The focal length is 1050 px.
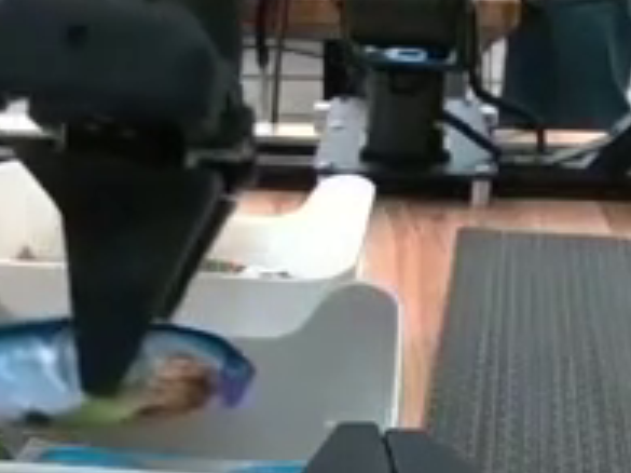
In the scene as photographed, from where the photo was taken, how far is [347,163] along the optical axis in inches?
29.88

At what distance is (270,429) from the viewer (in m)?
0.42

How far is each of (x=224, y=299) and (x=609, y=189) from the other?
0.44 metres

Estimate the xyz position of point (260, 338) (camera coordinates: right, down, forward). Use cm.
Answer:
(-2.2, 4.0, 40.8)

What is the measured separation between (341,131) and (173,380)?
1.622 ft

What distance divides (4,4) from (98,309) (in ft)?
0.32

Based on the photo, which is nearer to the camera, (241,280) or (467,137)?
(241,280)

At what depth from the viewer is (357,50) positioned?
0.74 metres

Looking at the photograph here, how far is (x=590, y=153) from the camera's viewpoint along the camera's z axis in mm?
768

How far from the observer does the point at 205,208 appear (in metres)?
0.31

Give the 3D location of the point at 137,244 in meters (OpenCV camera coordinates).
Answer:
(-0.052, 0.003, 0.309)

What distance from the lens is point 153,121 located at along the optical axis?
273 mm

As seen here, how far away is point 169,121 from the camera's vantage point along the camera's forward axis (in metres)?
0.28

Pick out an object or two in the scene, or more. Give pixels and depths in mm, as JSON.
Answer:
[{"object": "blue-and-white bar", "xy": [21, 383], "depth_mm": 318}]

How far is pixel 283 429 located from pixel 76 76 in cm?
20.6

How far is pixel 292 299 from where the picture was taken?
1.319 feet

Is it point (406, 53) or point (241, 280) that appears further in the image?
point (406, 53)
